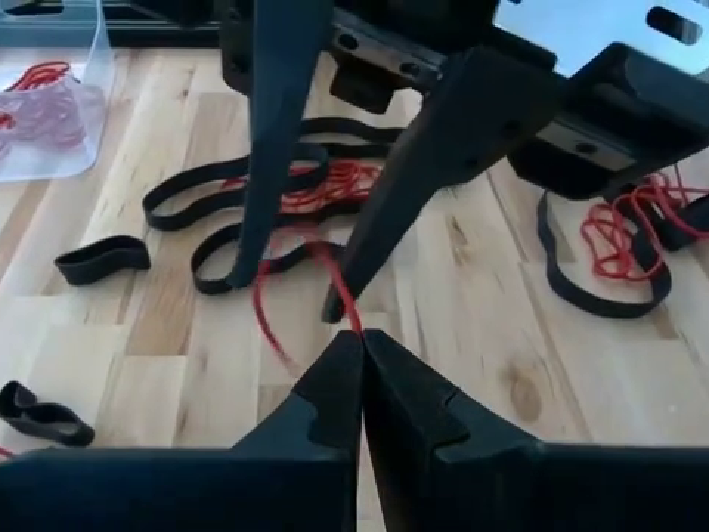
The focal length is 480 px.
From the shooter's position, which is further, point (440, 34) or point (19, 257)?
point (19, 257)

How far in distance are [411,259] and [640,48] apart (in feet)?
1.180

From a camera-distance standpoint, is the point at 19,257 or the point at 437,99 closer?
the point at 437,99

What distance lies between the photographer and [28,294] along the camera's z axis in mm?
296

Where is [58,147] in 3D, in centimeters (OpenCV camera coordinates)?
(-22.5, -9.0, 34.6)

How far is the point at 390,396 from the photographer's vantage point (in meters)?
0.077

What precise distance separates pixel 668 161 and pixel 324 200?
0.804ft

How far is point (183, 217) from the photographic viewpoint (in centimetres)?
34.0

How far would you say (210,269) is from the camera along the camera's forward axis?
1.048 ft

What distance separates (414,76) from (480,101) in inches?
1.21

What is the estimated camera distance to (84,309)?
11.53 inches

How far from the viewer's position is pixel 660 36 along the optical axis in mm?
479

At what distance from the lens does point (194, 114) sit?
0.432m

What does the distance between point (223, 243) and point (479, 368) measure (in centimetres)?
18.9

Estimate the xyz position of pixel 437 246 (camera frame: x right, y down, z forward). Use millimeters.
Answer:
(59, -14, 351)

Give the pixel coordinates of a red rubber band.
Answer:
(287,303)

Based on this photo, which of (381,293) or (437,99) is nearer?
(437,99)

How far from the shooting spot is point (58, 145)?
0.346 metres
